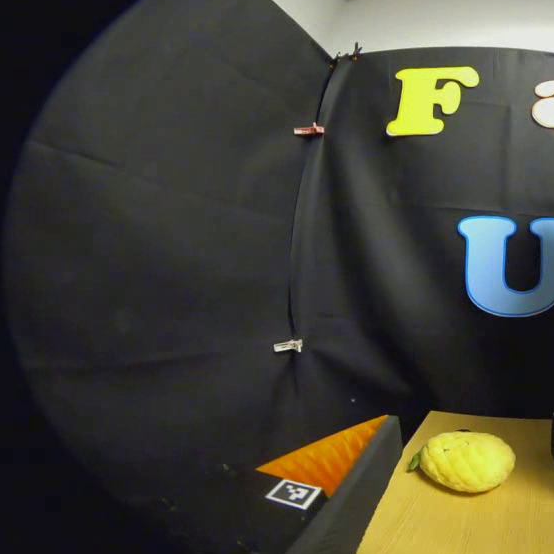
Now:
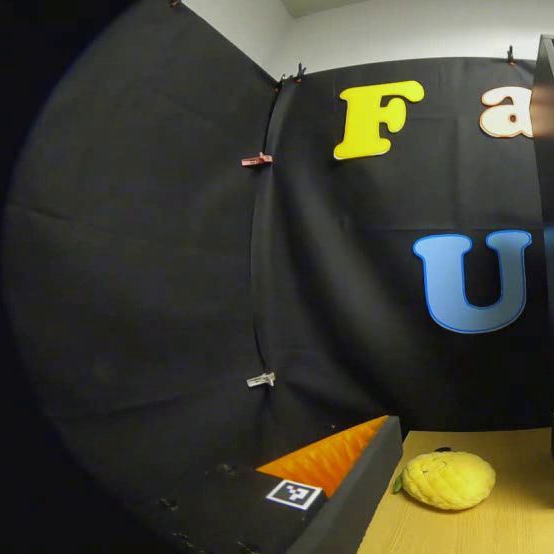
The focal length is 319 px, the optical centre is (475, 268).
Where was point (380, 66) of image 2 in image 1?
[435, 51]
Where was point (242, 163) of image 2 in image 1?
[294, 131]
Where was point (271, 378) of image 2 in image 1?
[299, 345]
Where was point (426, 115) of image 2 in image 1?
[480, 101]
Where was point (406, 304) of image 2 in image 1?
[445, 282]
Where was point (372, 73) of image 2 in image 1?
[427, 57]
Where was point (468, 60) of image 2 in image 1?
[522, 52]
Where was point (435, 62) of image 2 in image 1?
[490, 51]
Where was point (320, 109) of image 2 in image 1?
[375, 87]
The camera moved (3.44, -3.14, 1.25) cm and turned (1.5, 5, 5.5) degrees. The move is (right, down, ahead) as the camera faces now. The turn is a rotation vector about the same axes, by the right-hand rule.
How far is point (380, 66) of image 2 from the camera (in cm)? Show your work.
Same point in image 1: (435, 51)
Lens distortion: too large to triangulate
Depth ≈ 81.5 cm
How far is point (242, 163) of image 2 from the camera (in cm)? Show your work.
Same point in image 1: (294, 131)
Lens distortion: too large to triangulate
Depth ≈ 65.6 cm
